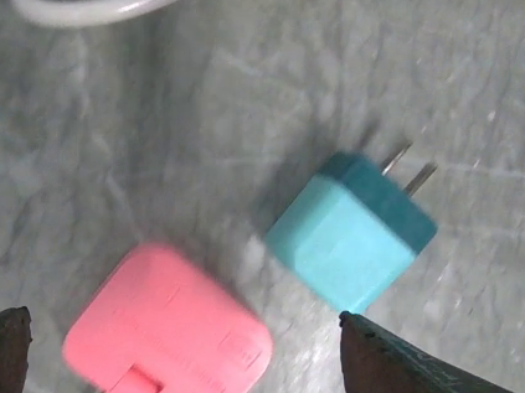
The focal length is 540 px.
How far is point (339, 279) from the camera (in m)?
0.180
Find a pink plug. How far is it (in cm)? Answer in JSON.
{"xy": [168, 355], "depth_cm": 19.0}
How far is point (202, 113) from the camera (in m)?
0.189
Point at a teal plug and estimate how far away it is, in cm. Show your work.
Location: (351, 234)
Edge pixels: (314, 174), (412, 262)
Size in the image = sqrt((412 - 314)**2 + (262 - 174)**2) = 132 px
True size ~ 4.5 cm
Distance = focal length * true size / size in the image = 540 * 4.5 / 132 = 18.4 cm
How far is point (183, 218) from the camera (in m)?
0.196
